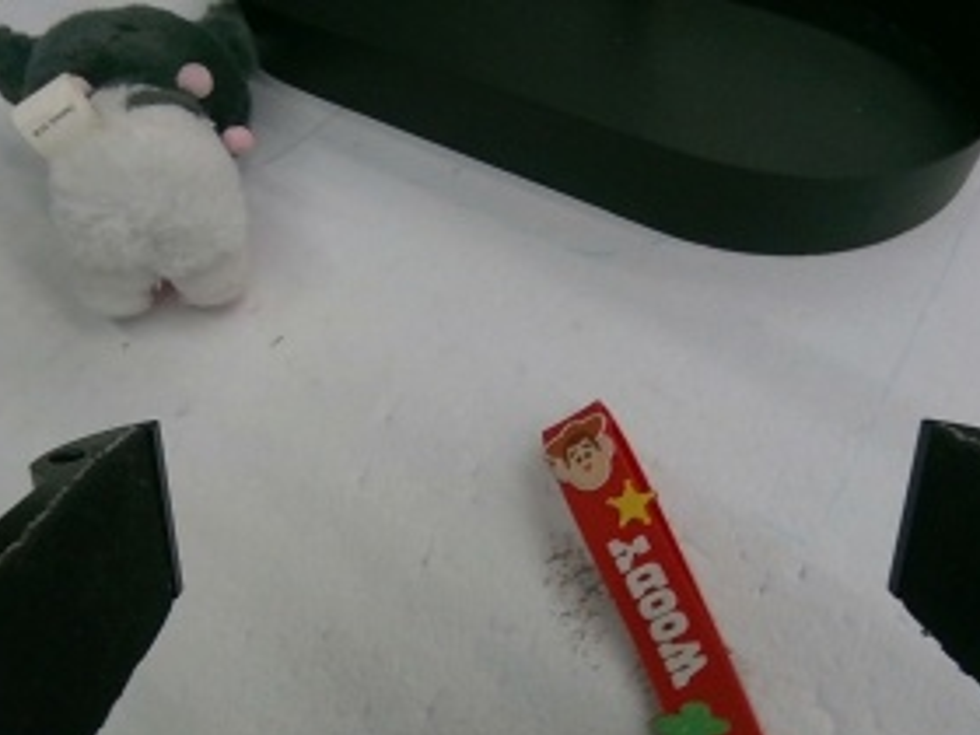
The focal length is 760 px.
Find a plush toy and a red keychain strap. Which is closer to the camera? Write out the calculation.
Plush toy: at (145, 176), depth: about 18.6 cm
Red keychain strap: at (705, 726), depth: about 14.9 cm
Comparison: 14.9 < 18.6
Closer to the camera: red keychain strap
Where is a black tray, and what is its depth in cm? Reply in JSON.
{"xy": [775, 127], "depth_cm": 25.9}
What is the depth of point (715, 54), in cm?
28.3
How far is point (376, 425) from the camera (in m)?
0.202
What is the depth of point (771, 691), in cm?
16.1
